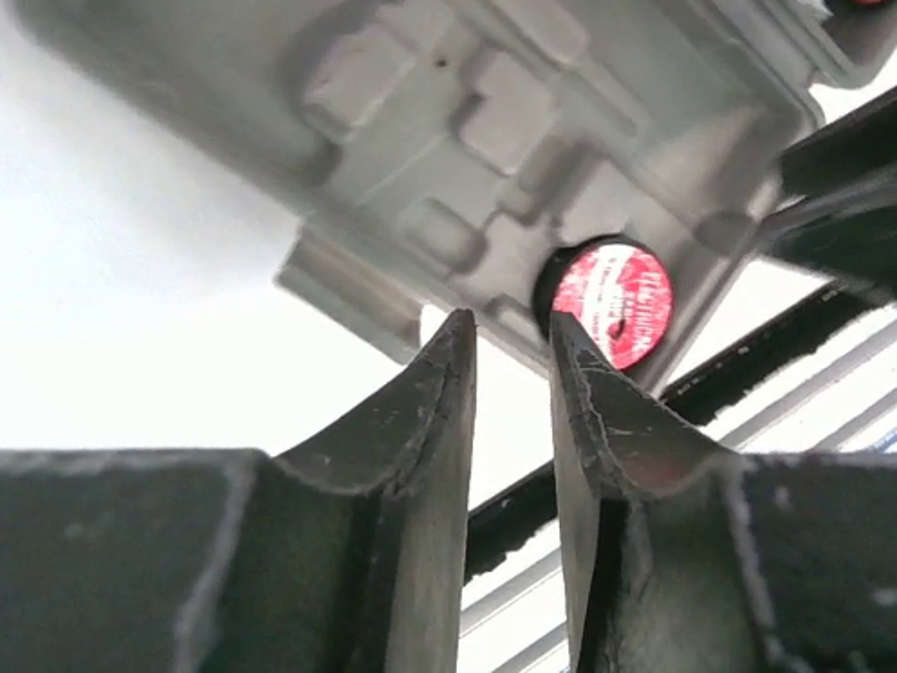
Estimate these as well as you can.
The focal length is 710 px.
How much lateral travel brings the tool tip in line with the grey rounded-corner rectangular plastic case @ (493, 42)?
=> left: 0.5 centimetres
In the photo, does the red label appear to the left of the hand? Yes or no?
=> no
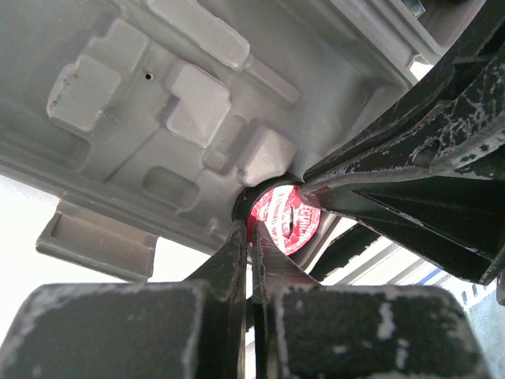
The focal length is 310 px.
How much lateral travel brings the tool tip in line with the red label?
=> right: 2.1 centimetres
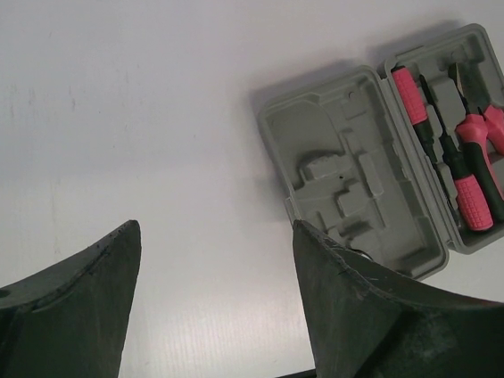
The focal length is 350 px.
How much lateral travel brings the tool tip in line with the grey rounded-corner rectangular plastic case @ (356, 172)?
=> right: 12.8 centimetres
